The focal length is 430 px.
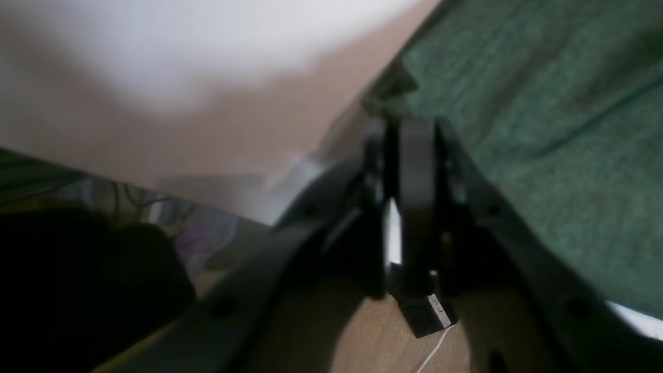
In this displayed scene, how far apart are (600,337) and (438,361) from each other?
3.336 ft

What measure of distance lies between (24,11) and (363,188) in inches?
7.90

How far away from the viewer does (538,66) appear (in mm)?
140

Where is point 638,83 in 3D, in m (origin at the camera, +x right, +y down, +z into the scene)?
(0.109, -0.037, 0.135)

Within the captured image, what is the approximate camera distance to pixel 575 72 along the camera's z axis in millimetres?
138

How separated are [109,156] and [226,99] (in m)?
0.06

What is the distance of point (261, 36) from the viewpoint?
182mm

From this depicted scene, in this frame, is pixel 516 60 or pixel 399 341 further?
pixel 399 341

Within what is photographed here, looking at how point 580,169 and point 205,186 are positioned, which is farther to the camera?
point 205,186

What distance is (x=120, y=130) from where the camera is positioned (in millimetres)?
208

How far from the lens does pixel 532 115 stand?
14.1 centimetres

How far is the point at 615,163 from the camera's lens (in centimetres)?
14.3

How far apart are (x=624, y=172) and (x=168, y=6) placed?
197 mm

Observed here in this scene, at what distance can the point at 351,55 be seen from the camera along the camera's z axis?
17.3 centimetres

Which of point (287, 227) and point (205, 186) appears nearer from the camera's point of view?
point (287, 227)

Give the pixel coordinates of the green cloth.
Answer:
[650, 100]

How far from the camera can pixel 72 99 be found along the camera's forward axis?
0.694ft

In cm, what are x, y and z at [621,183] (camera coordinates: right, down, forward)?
(10.9, -0.1, 14.5)
